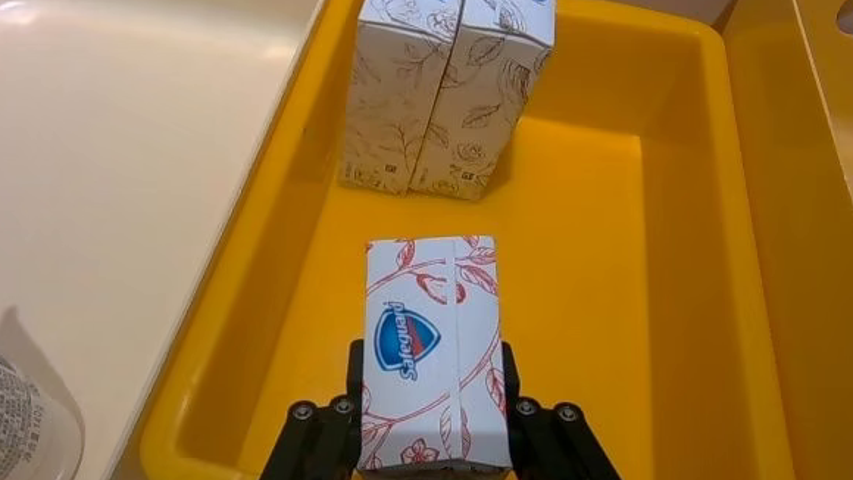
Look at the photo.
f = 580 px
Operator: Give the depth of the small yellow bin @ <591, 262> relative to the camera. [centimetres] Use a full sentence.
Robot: The camera is separated from the small yellow bin @ <591, 262> by 27.6 centimetres.
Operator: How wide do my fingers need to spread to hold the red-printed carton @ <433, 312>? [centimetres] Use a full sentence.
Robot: The span of the red-printed carton @ <433, 312> from edge to edge is 3.4 centimetres.
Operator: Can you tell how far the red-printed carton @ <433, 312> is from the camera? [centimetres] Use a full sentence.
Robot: From the viewpoint of this photo, the red-printed carton @ <433, 312> is 14.7 centimetres away.
